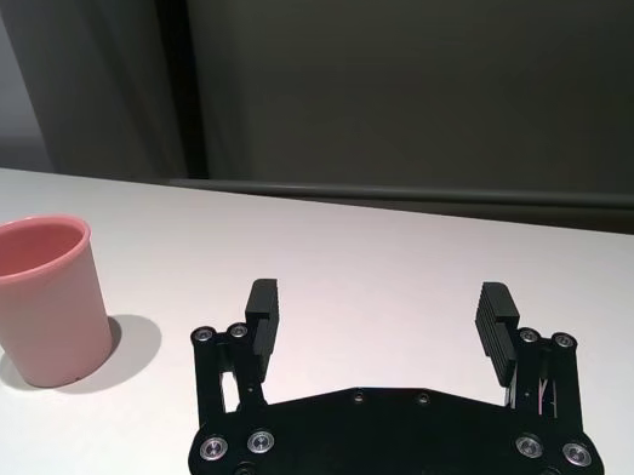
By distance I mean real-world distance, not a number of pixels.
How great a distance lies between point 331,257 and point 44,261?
0.667ft

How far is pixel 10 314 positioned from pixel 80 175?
50.4 cm

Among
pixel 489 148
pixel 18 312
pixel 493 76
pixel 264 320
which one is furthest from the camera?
pixel 489 148

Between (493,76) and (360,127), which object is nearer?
(493,76)

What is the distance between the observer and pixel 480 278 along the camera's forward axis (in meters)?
0.364

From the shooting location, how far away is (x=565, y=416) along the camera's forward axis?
120 mm

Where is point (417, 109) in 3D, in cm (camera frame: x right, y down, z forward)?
(19.0, -24.1, 88.8)

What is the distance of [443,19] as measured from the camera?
31.57 inches

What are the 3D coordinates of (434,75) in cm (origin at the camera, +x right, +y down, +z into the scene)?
(21.3, -29.4, 85.2)

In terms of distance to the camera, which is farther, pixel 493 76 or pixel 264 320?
pixel 493 76

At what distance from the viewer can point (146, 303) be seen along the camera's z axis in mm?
355

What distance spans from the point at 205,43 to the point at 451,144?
0.505 m

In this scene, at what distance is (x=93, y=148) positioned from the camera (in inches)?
28.75

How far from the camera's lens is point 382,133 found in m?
0.923

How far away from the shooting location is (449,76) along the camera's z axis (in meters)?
0.848

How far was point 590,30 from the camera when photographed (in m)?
0.775

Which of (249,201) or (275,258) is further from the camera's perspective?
(249,201)

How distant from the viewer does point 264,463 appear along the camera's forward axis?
103 mm

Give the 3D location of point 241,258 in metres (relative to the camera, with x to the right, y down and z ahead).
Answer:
(-0.062, 0.018, 0.401)

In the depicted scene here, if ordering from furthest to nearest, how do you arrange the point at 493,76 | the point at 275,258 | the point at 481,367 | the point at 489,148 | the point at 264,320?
the point at 489,148
the point at 493,76
the point at 275,258
the point at 481,367
the point at 264,320

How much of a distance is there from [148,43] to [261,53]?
201 millimetres

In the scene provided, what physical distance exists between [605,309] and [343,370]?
0.638ft

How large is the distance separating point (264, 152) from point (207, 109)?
14.1 cm
